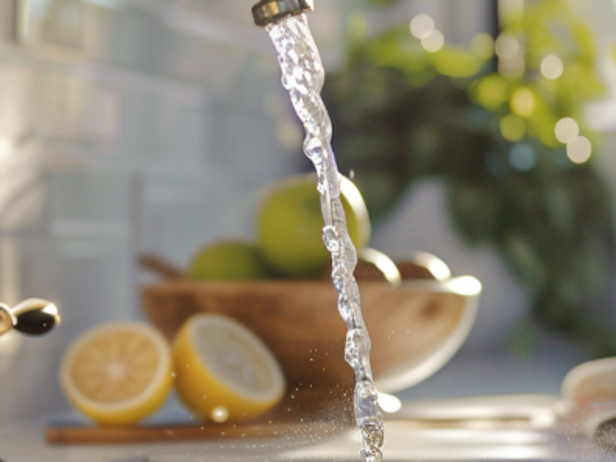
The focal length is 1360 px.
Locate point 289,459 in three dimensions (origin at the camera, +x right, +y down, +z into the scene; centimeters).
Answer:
(-1, 17, 101)

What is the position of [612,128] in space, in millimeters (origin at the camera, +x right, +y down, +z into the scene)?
(585, -197, 2595)

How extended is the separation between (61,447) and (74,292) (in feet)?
1.10

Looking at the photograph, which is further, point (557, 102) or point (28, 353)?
point (557, 102)

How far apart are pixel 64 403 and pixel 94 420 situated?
230mm

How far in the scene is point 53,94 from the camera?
4.42 feet

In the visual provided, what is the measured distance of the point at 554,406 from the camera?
4.30 feet

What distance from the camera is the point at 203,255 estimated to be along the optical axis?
1286 millimetres

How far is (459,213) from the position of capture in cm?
191

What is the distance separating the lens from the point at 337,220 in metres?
0.82

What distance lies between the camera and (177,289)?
123 cm

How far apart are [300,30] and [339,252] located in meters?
0.14

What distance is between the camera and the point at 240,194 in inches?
74.2

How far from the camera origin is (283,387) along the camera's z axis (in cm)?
119

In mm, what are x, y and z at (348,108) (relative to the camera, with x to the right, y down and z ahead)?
(60, -180, 2007)

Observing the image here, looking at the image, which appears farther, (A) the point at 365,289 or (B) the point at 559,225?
(B) the point at 559,225

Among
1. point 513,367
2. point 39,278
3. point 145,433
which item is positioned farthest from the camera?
point 513,367

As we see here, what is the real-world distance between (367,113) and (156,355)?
94cm

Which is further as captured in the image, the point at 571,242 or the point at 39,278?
the point at 571,242

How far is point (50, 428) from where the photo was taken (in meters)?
1.10

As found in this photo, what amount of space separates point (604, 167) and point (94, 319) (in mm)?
935

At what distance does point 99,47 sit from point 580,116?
34.7 inches

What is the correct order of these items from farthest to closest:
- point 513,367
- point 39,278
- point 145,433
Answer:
point 513,367
point 39,278
point 145,433
